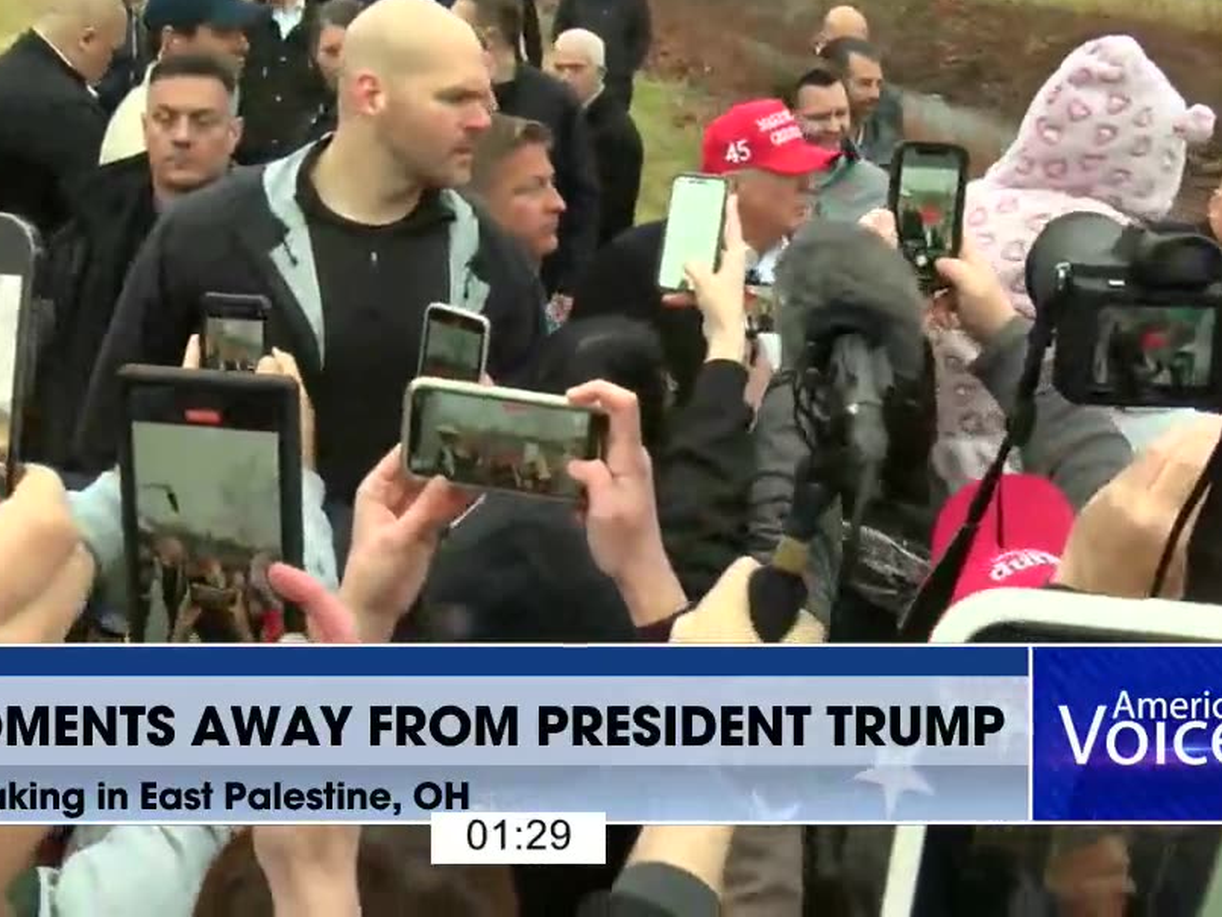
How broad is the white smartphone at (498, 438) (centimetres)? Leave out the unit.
6
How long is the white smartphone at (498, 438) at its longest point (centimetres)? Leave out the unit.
12
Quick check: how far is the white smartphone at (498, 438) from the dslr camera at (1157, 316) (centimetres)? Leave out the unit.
41
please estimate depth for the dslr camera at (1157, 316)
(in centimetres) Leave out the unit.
170
